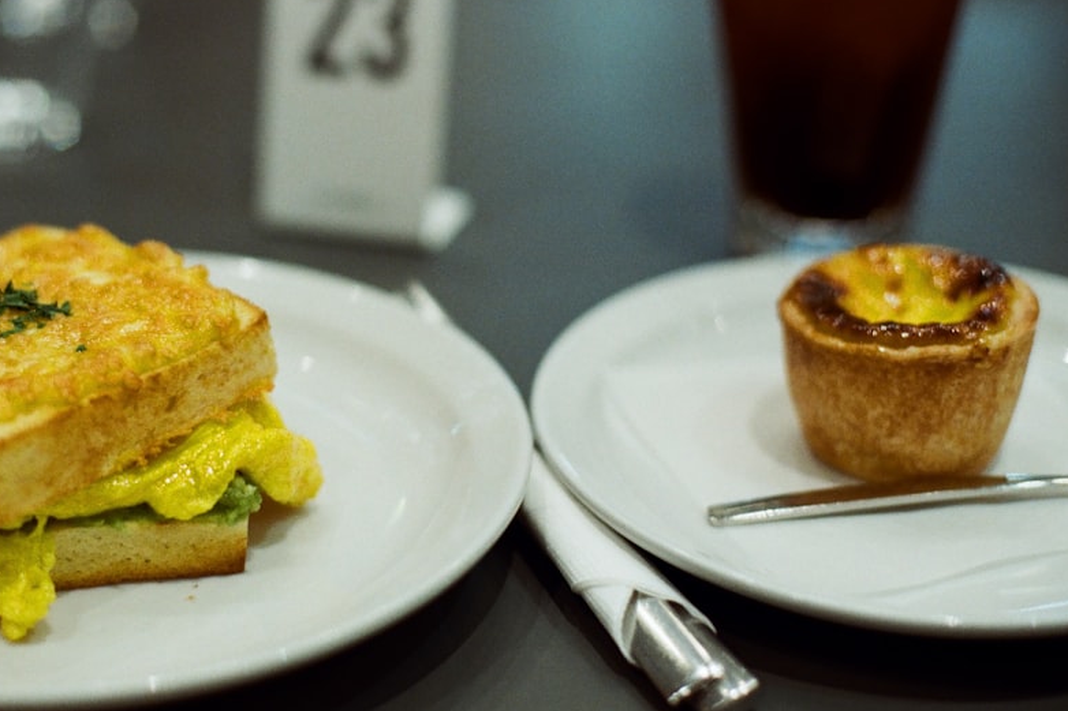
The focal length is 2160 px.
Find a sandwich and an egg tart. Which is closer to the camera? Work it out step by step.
Sandwich: at (37, 422), depth ≈ 50.3 cm
Egg tart: at (906, 359), depth ≈ 55.8 cm
Comparison: 50.3 < 55.8
Answer: sandwich
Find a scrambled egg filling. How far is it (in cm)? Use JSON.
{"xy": [30, 543], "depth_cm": 51.7}
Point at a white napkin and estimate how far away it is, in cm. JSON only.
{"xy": [593, 557], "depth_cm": 52.6}
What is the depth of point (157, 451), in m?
0.532
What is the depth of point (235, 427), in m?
0.546
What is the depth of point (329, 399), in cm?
61.4
